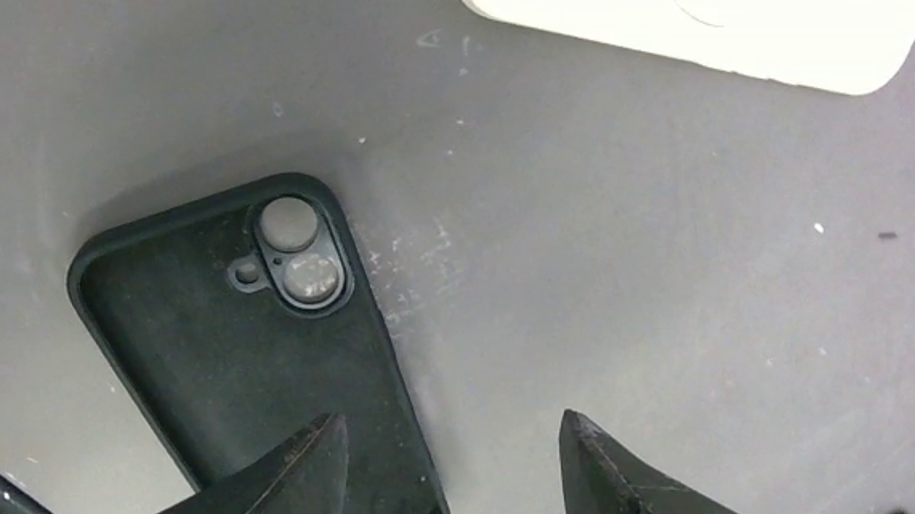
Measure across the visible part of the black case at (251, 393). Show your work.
True span ≈ 7.9 cm
Endpoints: (156, 430), (390, 342)
Span in pixels = √((390 − 156)² + (430 − 342)²) = 250 px
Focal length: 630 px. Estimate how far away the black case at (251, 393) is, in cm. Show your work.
Depth = focal length × true span ÷ span in pixels = 630 × 7.9 ÷ 250 = 19.9 cm
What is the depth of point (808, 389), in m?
0.284
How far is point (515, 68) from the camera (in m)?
0.176
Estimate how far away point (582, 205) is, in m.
0.204
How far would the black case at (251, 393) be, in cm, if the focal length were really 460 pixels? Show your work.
Depth = focal length × true span ÷ span in pixels = 460 × 7.9 ÷ 250 = 14.5 cm
